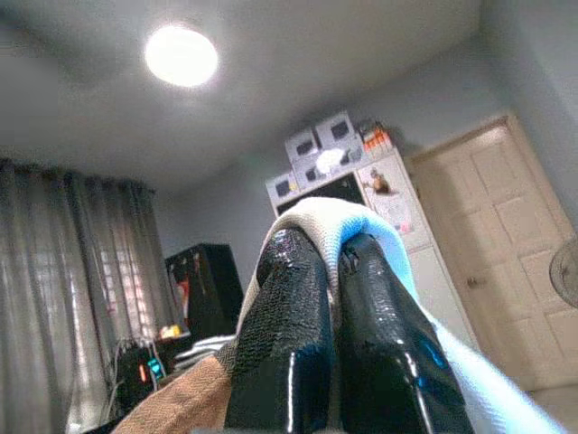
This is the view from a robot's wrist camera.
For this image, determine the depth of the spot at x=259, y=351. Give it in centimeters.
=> 5.9 cm
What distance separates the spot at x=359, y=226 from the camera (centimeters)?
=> 9.1 cm
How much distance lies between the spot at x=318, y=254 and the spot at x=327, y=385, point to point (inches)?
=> 1.1 in
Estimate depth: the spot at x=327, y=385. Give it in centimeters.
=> 6.1 cm
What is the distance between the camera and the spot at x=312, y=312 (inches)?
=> 2.5 in
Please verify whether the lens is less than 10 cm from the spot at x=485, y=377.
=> yes
